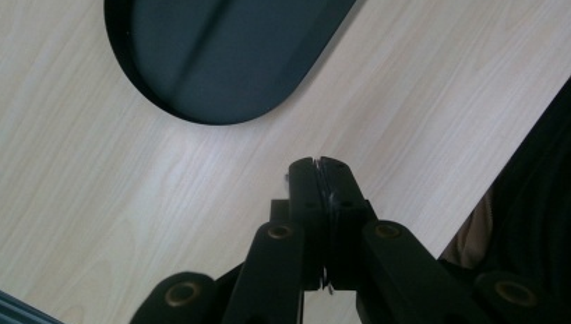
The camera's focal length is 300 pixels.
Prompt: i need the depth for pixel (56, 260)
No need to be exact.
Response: Around 10 inches.

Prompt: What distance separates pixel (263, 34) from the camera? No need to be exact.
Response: Around 10 inches.

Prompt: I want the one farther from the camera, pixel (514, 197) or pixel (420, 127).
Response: Pixel (514, 197).

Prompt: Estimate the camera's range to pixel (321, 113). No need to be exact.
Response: Around 10 inches.

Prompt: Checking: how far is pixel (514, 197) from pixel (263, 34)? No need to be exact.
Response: Around 12 inches.

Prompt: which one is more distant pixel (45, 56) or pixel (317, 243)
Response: Pixel (45, 56).

